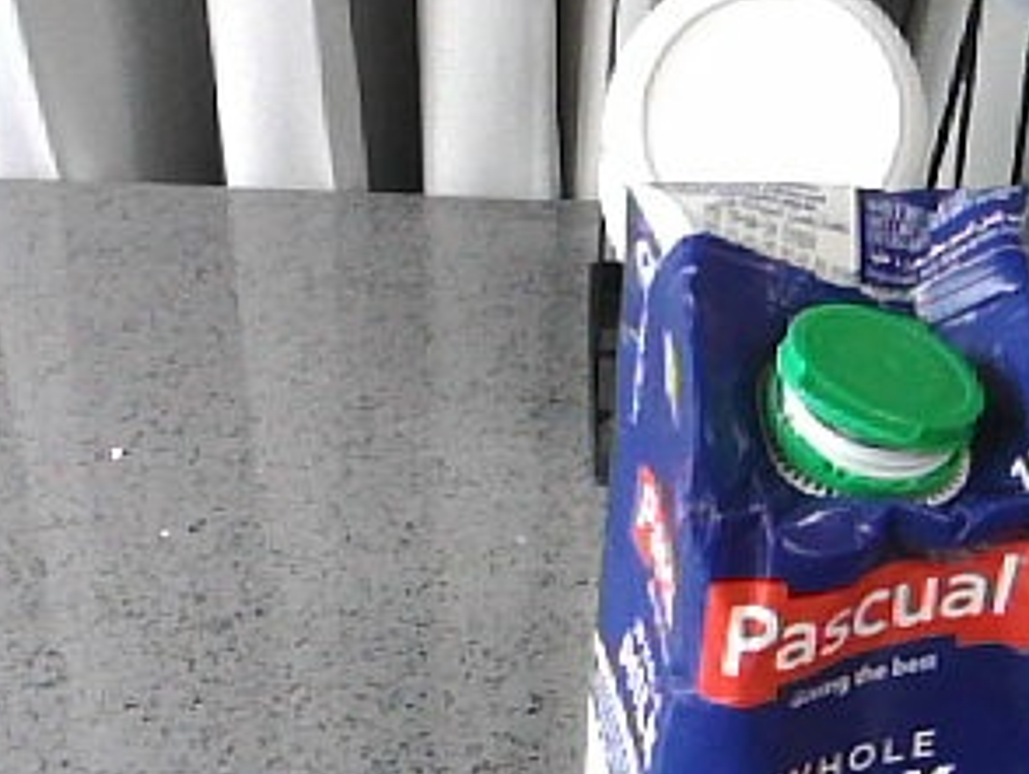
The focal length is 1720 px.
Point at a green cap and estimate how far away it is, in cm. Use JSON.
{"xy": [873, 401], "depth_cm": 23.6}
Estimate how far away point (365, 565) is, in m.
0.521
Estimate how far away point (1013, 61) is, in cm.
50.2
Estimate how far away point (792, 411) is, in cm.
24.4
